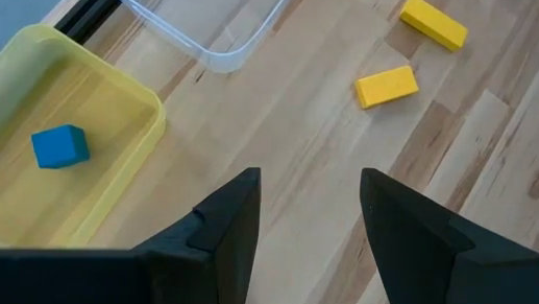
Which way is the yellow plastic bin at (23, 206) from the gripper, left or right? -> Left.
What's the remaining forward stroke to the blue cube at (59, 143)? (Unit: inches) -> Roughly 6.2in.
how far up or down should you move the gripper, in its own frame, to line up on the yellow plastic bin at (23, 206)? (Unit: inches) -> It's 4.4in down in the gripper's frame.
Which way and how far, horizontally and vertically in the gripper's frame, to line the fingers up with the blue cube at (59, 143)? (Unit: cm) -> The gripper should go 19.7cm to the left and 5.2cm down.
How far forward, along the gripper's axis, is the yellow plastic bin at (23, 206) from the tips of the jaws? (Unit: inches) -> Approximately 6.1in.
